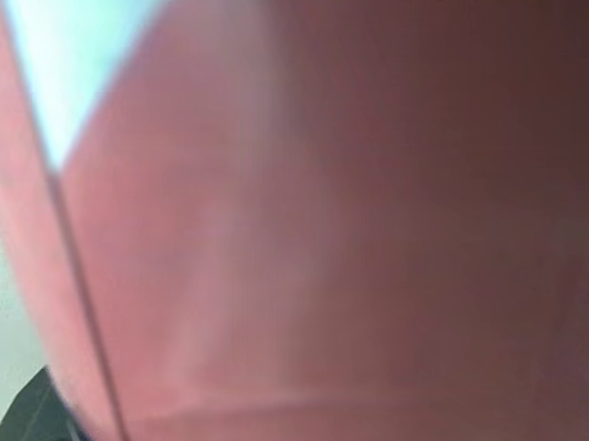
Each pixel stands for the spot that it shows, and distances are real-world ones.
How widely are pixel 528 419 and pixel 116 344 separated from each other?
0.205 ft

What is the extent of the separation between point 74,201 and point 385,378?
0.189ft

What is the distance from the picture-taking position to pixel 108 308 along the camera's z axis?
3.38 inches

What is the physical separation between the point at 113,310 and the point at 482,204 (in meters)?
0.061

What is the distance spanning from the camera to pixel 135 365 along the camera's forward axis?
0.257 ft

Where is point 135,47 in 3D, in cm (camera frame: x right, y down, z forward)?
(-2.6, -2.8, 9.2)

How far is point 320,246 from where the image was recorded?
3.36 inches

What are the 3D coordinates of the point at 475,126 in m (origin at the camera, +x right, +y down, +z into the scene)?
(0.029, -0.015, 0.089)

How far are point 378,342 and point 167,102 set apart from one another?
0.051m

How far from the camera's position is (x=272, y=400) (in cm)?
7.5

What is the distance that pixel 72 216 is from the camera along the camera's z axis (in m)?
0.093

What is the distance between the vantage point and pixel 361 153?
0.086 meters

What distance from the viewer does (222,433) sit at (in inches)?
2.80

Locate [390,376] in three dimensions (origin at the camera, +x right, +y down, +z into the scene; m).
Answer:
(0.014, 0.023, 0.080)

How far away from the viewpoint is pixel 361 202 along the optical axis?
8.6 centimetres

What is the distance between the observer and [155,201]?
0.298 ft

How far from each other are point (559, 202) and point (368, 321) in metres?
0.043

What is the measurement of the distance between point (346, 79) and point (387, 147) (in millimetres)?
12
